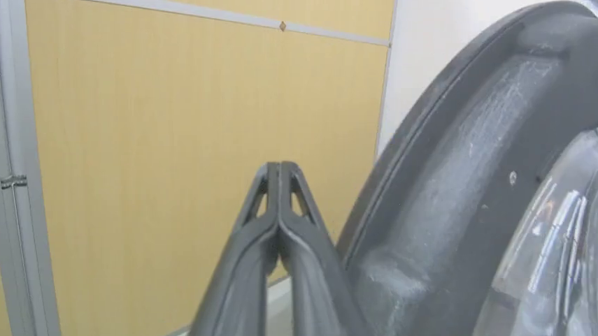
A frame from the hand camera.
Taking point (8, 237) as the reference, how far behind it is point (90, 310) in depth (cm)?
13.6
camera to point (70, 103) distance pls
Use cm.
48.2
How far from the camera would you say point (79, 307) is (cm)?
58.6
